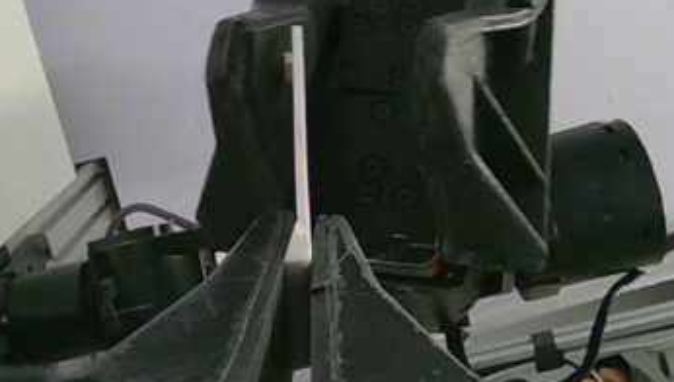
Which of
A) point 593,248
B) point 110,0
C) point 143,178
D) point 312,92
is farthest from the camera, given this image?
point 143,178

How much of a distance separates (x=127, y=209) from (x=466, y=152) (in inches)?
28.71

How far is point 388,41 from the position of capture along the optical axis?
243 mm

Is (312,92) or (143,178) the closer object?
(312,92)

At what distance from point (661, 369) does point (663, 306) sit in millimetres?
64

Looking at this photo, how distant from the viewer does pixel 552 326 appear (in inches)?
35.27

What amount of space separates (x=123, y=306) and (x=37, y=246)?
0.513 feet

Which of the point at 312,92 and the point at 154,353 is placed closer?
the point at 154,353

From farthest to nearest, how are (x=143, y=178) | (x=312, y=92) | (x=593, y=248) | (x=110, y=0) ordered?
(x=143, y=178) → (x=110, y=0) → (x=593, y=248) → (x=312, y=92)

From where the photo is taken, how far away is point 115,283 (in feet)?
1.71

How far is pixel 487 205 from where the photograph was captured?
0.18 m

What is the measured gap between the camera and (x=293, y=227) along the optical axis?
137 millimetres

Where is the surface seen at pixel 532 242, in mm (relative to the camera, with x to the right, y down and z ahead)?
(44, 11, 191)

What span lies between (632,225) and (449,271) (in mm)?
108

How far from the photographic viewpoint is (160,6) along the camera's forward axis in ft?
2.65

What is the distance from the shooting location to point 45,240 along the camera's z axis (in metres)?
0.66

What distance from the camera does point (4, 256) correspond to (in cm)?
58.4

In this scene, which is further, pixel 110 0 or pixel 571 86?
pixel 571 86

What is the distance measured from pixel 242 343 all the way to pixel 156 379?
0.01m

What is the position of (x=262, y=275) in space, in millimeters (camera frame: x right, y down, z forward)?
(-10, 11, 111)

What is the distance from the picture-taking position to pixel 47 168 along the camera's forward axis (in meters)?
0.71

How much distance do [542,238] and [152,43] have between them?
675 mm

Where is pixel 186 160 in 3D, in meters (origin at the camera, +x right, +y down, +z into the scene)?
(-0.154, -0.032, 0.862)
